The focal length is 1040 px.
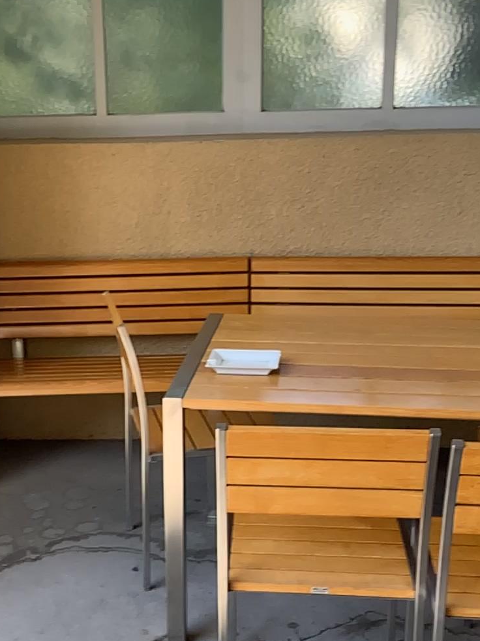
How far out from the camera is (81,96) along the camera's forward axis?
4.24 meters

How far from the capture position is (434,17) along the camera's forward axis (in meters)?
4.15

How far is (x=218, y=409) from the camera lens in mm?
2301

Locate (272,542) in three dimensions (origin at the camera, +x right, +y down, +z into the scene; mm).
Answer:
(74, 498, 2332)

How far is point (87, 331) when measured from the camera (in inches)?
165

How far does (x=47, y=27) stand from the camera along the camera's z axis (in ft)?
13.7

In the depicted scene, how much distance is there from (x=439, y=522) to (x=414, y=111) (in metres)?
2.43

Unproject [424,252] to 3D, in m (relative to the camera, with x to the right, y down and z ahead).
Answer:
(0.72, -0.26, 4.17)

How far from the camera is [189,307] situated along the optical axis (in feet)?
13.8

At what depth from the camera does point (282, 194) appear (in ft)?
13.7

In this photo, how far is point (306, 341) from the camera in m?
3.19

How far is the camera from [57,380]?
152 inches

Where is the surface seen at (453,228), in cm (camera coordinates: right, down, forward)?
(82, -35, 415)
